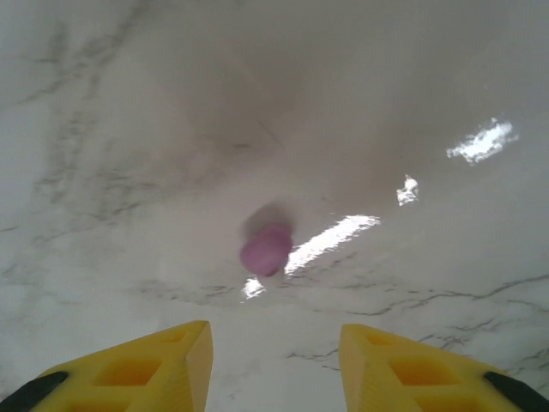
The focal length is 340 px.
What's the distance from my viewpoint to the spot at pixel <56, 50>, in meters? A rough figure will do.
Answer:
Around 0.11m
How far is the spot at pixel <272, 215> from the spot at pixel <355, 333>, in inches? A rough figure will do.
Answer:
Around 2in
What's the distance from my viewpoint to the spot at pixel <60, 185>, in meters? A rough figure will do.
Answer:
Around 0.14m
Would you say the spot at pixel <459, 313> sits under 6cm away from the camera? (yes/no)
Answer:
No
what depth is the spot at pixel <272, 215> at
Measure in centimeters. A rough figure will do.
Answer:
Around 13cm
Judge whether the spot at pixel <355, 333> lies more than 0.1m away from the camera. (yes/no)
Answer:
No
